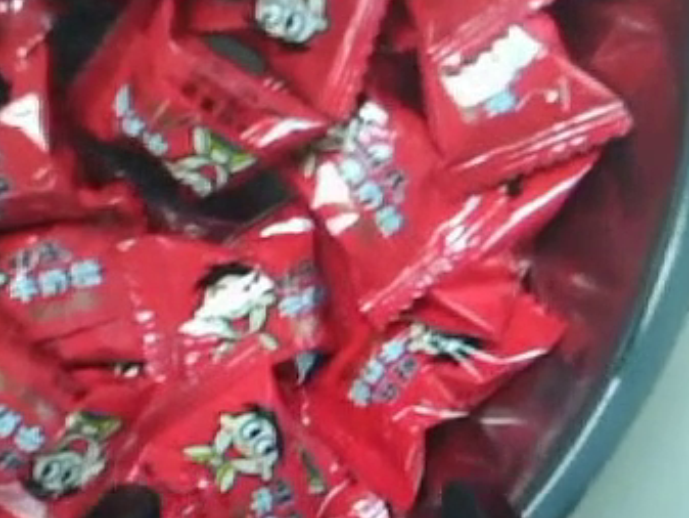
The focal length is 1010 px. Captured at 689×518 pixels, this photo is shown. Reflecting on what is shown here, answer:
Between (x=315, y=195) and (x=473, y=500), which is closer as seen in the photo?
(x=473, y=500)

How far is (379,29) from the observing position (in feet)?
0.529

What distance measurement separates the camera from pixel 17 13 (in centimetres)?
15.2

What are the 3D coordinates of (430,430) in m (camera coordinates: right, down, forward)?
(0.015, 0.030, 0.173)

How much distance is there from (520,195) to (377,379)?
0.126 ft

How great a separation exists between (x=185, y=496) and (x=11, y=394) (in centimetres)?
2.9

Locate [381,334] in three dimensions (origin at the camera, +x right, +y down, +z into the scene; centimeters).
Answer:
(0.6, 1.3, 17.1)

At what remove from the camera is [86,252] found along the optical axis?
15.7 centimetres

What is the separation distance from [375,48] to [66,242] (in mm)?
58

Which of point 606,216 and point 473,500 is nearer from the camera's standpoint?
point 473,500

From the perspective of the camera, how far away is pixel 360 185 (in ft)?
0.527

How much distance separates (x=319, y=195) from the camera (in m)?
0.161

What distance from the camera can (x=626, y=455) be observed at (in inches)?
8.04

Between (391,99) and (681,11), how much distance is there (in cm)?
4.4

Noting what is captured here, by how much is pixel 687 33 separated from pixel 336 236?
0.059 meters

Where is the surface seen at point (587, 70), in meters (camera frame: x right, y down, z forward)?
(0.039, -0.030, 0.165)

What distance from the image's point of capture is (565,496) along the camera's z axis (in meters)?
0.157

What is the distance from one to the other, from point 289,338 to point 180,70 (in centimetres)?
4.6

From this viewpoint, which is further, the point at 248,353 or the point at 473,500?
the point at 248,353

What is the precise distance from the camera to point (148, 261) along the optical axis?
0.159 m

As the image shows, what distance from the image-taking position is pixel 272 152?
15.5cm
